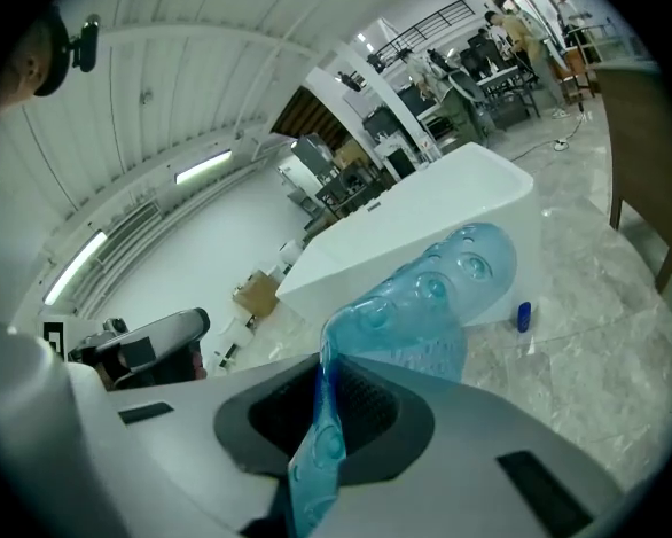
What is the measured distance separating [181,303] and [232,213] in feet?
7.29

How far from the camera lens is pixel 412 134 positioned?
2176mm

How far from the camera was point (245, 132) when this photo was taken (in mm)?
2571

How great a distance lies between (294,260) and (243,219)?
1.57 m

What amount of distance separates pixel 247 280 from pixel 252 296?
0.38 metres

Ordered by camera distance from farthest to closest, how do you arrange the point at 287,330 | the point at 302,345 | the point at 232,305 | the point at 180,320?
the point at 232,305 → the point at 287,330 → the point at 302,345 → the point at 180,320

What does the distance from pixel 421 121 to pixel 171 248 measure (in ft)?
15.69

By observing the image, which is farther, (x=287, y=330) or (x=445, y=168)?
(x=287, y=330)

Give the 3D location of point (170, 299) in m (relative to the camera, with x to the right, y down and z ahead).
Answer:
(-3.006, 0.554, 2.372)

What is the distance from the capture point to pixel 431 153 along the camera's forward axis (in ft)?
2.68

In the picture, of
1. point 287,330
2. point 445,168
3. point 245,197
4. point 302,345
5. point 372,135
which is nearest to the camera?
point 445,168

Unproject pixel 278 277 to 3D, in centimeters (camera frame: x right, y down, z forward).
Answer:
(-117.5, 16.1, 339.4)

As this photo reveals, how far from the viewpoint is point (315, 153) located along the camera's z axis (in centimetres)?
314.5

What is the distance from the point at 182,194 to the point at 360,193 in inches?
137.35

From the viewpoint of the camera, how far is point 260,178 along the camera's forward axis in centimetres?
422.3

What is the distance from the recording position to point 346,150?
9.262ft

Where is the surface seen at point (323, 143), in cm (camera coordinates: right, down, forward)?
(-24.4, -270.7, 327.5)

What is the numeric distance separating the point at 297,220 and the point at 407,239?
4.60m

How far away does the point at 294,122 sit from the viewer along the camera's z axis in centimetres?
321.1

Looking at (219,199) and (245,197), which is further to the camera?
(245,197)

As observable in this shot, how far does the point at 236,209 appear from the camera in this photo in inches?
143.30

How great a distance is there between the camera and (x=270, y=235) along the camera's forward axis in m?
4.10

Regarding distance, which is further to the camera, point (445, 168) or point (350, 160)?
point (350, 160)
